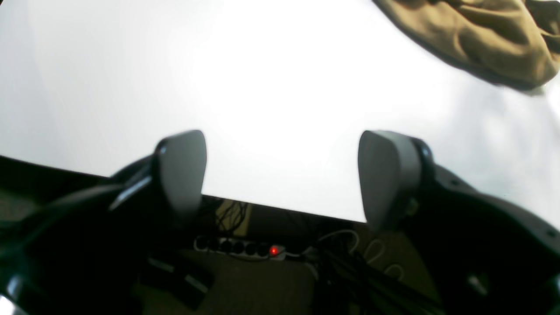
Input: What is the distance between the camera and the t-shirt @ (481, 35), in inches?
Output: Around 8.9 inches.
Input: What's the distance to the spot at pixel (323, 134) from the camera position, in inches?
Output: 7.8 inches from the camera.
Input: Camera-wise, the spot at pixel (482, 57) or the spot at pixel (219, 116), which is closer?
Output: The spot at pixel (219, 116) is the nearer one.
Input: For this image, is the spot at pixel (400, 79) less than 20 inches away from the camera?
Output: yep
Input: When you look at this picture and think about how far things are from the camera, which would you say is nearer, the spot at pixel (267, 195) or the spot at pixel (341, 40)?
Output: It's the spot at pixel (267, 195).
